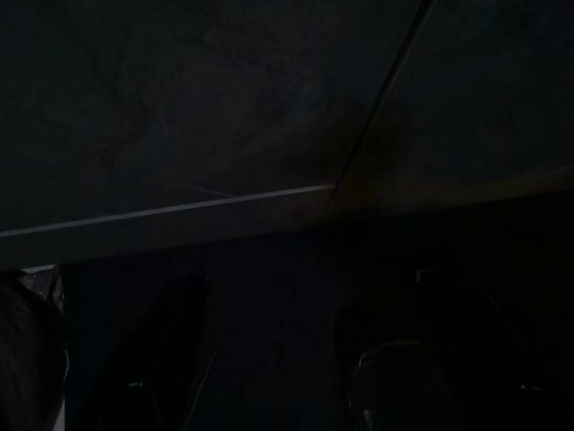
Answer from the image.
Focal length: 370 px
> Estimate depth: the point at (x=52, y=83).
138mm
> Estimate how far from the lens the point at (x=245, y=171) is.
263mm
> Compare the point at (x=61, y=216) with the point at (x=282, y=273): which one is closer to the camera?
the point at (x=61, y=216)
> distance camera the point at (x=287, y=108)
183mm
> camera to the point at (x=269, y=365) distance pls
641mm
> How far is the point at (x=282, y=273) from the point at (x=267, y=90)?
528mm
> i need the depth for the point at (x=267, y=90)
164mm
